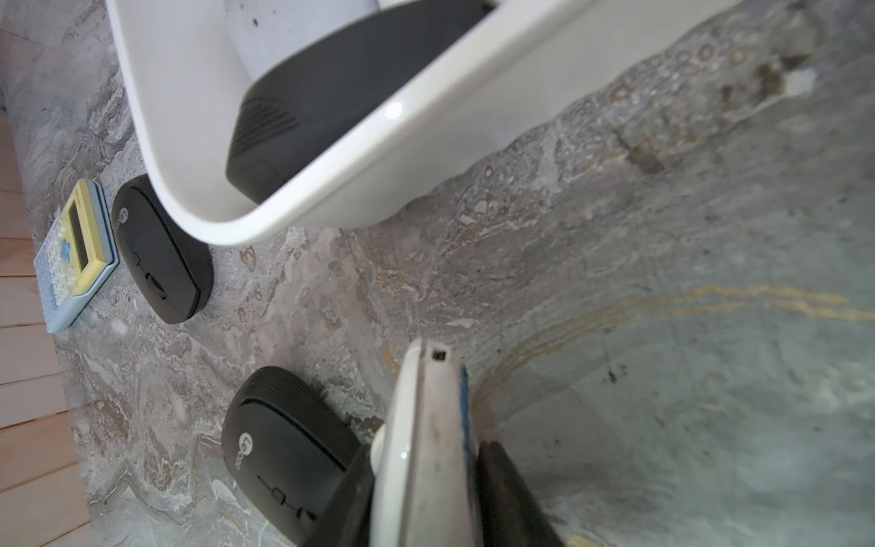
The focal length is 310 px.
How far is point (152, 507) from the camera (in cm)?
25.7
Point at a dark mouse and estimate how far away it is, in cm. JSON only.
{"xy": [290, 447], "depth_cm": 13.6}
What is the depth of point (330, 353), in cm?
15.4
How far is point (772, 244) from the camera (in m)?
0.080
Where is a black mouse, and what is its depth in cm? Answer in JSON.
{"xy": [168, 260], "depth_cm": 18.2}
